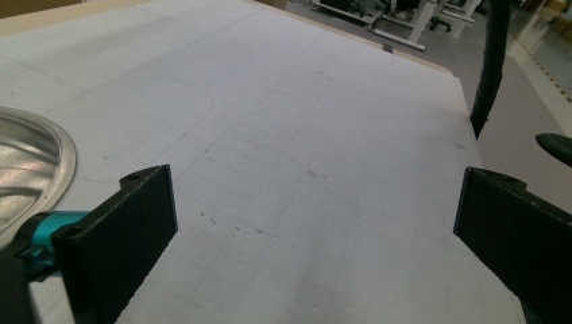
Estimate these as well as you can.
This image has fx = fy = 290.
pixel (x=317, y=15) depth estimate: 102.7 inches
range to pixel (x=370, y=38): 96.1 inches
pixel (x=410, y=208) range from camera: 9.5 inches
sensor-to-pixel (x=261, y=301) distance: 6.3 inches
pixel (x=203, y=111) range from camera: 10.9 inches
est. distance pixel (x=377, y=308) to pixel (x=317, y=15): 110.9 inches
line length pixel (x=410, y=208) to pixel (x=261, y=301): 5.8 inches
distance camera to pixel (x=377, y=308): 6.8 inches
